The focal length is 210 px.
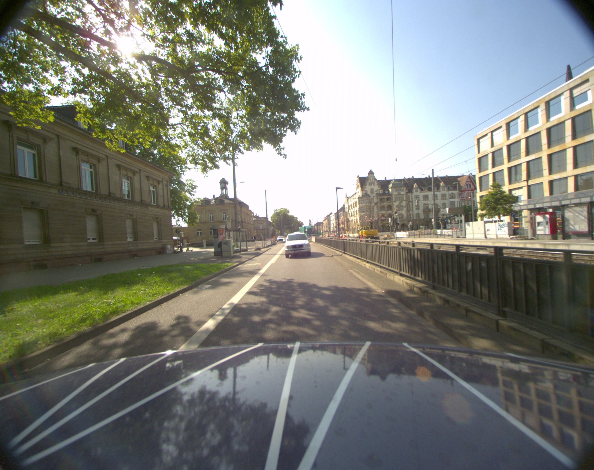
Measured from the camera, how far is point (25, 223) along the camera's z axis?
12.0m

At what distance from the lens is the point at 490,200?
3065 cm

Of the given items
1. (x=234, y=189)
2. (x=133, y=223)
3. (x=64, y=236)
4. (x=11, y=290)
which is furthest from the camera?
(x=234, y=189)

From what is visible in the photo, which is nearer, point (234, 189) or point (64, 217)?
point (64, 217)

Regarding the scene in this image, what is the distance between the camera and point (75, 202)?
1448cm

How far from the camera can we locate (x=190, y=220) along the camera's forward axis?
115 feet

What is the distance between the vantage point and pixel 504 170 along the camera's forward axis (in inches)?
1405

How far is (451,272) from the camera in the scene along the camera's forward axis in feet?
11.8

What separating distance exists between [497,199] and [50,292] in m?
44.3

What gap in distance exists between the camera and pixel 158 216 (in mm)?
22963

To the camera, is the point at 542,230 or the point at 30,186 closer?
the point at 30,186

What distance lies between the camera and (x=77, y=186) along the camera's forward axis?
1484cm

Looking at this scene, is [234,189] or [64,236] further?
[234,189]

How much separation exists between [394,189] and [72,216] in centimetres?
8459

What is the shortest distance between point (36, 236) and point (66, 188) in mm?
3563

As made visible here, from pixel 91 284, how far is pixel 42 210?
980 cm

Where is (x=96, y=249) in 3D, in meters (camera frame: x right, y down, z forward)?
(-15.30, 0.90, 15.80)

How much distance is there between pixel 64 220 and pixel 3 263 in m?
3.86

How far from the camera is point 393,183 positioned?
7946 cm

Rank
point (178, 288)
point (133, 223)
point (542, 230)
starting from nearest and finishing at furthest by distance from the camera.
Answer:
point (178, 288) < point (542, 230) < point (133, 223)

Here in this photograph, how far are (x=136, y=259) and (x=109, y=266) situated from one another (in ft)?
13.9

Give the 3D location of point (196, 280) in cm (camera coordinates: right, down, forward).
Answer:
(-392, 166, 807)

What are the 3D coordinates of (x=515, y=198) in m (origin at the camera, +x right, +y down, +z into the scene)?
(31.35, -5.53, 30.02)
